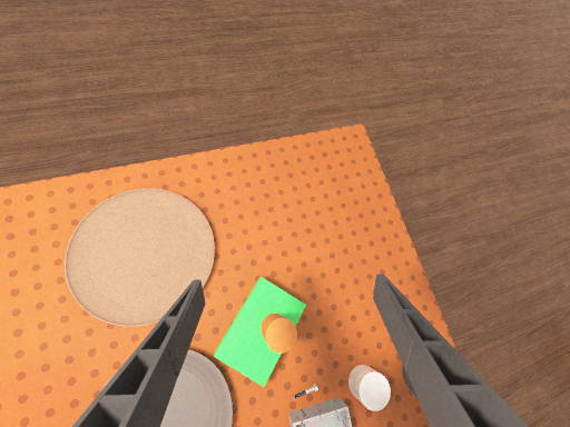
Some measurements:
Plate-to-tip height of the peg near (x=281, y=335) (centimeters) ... 5.3
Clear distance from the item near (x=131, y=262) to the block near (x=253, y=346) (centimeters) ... 5.7
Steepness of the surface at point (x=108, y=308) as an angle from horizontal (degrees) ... 21
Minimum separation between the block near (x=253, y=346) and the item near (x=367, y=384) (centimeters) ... 10.6
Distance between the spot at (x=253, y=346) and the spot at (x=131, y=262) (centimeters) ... 19.0
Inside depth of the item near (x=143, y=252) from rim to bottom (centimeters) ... 1.0
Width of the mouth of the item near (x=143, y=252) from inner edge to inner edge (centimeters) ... 17.5
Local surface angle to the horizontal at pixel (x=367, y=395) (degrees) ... 1
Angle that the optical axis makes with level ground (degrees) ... 71
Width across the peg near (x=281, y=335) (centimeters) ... 3.4
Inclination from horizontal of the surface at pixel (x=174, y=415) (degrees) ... 0
